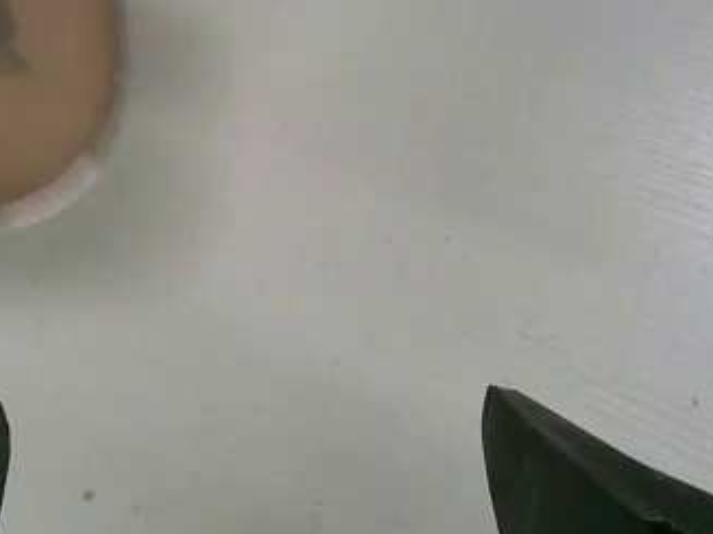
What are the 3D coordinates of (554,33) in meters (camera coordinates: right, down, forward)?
(0.069, -0.081, 0.312)

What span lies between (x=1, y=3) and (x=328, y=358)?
0.169 metres

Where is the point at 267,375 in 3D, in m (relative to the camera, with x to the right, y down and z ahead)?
(-0.035, 0.043, 0.334)

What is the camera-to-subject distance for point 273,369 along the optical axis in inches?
13.14

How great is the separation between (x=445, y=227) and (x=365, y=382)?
0.210 feet

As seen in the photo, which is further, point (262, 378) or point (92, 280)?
point (92, 280)

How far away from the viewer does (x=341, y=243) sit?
330 millimetres

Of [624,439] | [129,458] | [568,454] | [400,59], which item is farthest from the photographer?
[129,458]

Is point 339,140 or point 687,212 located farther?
point 339,140

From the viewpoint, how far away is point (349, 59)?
0.335 m

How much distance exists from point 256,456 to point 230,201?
0.102m

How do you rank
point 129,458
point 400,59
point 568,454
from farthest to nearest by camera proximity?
point 129,458 > point 400,59 > point 568,454

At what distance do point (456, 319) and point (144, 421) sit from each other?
0.447ft

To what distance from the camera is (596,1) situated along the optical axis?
1.012ft

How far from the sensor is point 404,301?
1.049 feet

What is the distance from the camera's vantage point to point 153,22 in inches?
14.39

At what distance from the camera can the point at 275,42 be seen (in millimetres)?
346

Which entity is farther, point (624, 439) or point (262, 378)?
point (262, 378)

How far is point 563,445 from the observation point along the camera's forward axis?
115mm

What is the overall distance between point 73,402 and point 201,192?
0.352ft

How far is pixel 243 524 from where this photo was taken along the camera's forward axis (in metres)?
0.332

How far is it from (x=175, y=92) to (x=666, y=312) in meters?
0.209

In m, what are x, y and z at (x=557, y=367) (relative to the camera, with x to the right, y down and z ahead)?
(0.068, 0.035, 0.301)
